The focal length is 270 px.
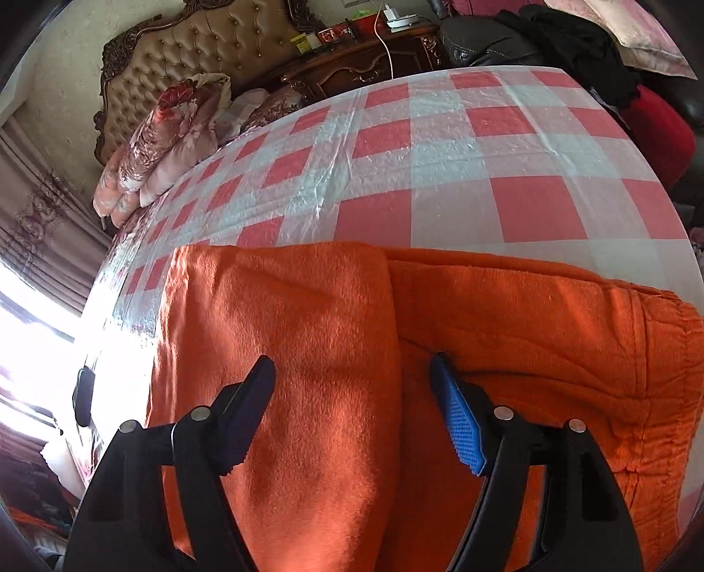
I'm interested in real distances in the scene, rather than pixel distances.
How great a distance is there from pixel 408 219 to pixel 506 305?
0.089 metres

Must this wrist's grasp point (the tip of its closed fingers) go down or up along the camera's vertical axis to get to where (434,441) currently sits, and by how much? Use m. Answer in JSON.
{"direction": "down", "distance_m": 0.024}

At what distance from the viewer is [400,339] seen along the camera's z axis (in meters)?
0.117

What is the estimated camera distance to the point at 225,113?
0.919 meters

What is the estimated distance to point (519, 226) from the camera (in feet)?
0.435

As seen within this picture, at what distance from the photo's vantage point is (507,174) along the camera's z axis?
0.151m

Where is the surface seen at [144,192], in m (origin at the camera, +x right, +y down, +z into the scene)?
(-1.059, -0.509, 0.998)

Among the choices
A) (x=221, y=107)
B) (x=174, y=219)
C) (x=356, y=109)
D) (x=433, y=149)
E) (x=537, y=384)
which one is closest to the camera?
(x=537, y=384)

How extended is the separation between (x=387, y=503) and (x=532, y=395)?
72 millimetres

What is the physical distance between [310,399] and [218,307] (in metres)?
0.082

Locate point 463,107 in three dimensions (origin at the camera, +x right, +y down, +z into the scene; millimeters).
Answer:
(105, -179, 202)

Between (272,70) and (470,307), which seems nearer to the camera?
(470,307)

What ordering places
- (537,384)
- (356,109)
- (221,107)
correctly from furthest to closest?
(221,107) → (356,109) → (537,384)

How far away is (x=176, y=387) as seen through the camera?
0.140m

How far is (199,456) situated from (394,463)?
2.87 inches

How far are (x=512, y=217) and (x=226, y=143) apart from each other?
109.3 centimetres

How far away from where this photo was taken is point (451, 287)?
0.112m

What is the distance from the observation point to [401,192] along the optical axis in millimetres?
181

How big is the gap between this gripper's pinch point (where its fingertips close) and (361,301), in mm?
35

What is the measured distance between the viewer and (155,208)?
99.7 cm

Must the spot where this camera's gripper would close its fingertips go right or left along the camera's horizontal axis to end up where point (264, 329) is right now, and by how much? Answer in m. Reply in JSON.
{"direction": "left", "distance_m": 0.045}

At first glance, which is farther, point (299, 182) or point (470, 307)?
point (299, 182)

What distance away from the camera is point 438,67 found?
0.636 metres

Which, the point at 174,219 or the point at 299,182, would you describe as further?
the point at 174,219

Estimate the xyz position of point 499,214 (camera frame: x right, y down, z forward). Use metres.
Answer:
(0.087, -0.047, 0.141)

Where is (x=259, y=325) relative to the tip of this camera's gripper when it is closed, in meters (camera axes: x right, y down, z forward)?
(-0.049, -0.020, 0.001)

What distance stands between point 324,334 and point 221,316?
6.9 centimetres
